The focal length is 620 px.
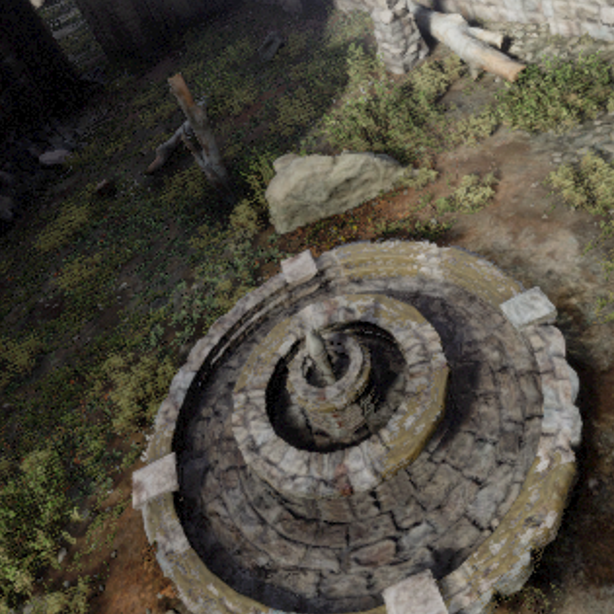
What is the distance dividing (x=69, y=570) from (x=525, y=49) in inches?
383

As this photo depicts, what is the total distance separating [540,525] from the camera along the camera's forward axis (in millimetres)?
4846

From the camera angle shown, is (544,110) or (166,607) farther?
(544,110)

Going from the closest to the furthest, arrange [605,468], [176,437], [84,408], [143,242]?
[605,468], [176,437], [84,408], [143,242]

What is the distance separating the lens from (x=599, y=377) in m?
5.74

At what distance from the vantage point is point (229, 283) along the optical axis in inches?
346

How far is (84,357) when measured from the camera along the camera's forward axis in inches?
358

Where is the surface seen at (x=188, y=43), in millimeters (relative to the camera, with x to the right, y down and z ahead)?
(-3623, -8035, 17852)

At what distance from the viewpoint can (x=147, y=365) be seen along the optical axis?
822 cm

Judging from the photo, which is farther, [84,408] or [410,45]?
[410,45]

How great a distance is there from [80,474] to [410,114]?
7109 mm

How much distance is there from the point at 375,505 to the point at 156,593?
2.23 meters

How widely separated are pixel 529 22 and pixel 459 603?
976 centimetres

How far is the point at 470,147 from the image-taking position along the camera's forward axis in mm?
8756

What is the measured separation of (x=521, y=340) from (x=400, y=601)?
8.10 ft

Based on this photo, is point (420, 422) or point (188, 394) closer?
point (420, 422)

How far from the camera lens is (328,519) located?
5.64 meters

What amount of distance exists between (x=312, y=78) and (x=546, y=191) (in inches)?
237

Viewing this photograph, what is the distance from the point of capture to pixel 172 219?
1106 cm

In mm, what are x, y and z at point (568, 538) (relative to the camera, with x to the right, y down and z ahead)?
(1971, 1668, 5090)

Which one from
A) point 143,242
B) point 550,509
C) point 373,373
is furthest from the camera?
point 143,242

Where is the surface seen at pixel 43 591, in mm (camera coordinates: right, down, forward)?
(-2555, 2660, 6853)

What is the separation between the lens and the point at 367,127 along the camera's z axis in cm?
1005
